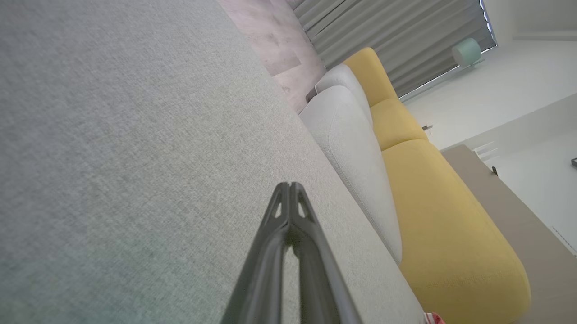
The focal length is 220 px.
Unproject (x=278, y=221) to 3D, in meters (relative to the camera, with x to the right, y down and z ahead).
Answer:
(-0.003, 0.018, 0.078)

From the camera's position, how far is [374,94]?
2.561 meters

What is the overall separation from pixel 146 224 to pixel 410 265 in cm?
90.9

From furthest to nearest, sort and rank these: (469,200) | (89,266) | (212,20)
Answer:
(469,200)
(212,20)
(89,266)

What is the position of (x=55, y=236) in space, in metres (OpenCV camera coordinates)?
(-0.097, 0.027, 0.087)

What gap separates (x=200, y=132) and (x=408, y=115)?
2.143m

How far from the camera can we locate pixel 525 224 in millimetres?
951

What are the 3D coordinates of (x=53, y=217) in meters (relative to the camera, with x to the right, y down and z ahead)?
(-0.099, 0.019, 0.088)

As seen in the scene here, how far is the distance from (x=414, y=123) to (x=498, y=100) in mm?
797

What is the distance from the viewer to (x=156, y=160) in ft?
0.439

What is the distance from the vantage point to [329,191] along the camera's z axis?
1.076 feet

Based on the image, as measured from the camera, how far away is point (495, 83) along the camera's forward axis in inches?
80.78

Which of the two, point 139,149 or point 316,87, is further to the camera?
point 316,87

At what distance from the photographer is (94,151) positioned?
0.359ft

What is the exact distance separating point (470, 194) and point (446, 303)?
0.516 m

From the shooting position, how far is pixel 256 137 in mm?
228

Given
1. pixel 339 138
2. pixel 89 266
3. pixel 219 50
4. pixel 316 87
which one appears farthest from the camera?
pixel 316 87

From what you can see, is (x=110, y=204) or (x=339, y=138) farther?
(x=339, y=138)

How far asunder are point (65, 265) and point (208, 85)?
0.550 feet

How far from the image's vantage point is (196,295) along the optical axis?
0.399 ft

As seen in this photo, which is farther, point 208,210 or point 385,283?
point 385,283

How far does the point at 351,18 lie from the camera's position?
116.57 inches

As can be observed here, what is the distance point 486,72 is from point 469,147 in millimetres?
1394
